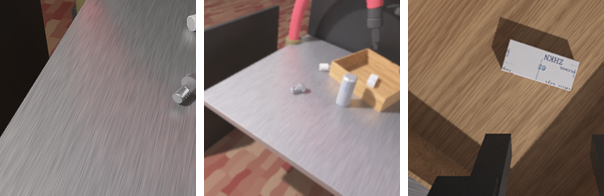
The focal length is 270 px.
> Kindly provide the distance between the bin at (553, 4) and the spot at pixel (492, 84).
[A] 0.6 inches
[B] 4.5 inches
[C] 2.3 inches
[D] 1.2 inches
[B]
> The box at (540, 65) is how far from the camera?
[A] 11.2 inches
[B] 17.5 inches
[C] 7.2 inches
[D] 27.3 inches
[A]
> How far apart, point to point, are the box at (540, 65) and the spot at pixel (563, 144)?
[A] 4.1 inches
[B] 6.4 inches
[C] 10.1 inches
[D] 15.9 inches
[A]
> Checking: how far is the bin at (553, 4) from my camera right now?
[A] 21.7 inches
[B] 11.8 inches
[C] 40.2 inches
[B]
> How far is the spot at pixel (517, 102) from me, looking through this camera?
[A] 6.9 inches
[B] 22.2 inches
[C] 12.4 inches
[C]
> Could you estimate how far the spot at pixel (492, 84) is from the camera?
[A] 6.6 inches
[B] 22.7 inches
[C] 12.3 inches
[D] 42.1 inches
[C]
